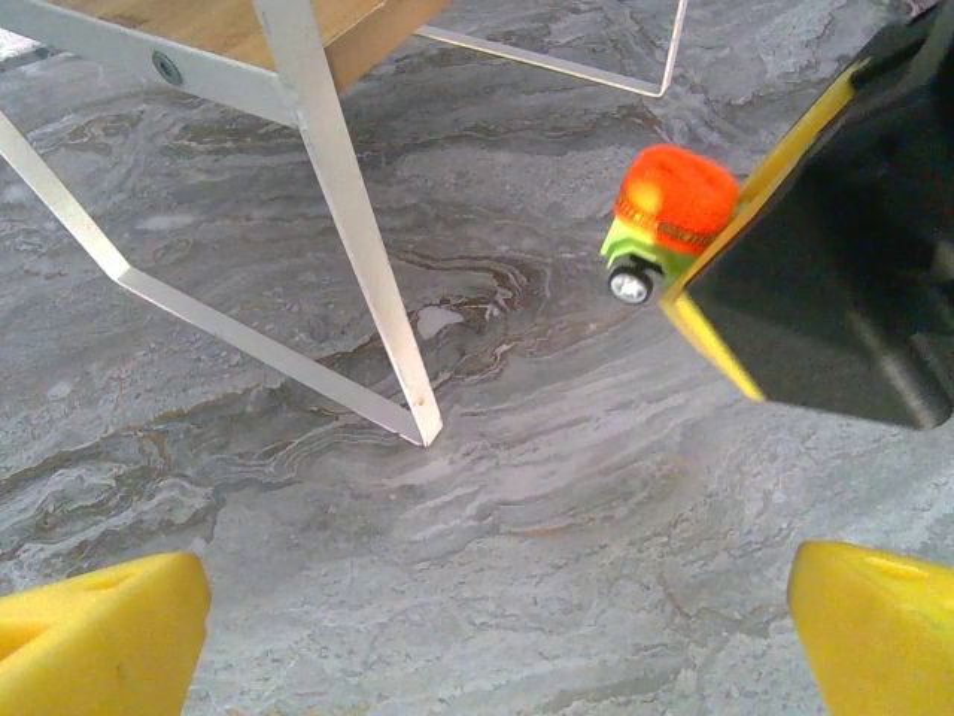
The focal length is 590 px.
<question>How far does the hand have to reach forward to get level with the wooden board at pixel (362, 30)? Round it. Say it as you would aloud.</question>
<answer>Eight centimetres</answer>
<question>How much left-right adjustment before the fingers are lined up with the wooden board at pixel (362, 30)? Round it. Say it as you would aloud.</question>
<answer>Three centimetres to the left</answer>
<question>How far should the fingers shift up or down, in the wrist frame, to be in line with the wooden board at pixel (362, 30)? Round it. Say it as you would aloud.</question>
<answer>Eight centimetres up</answer>
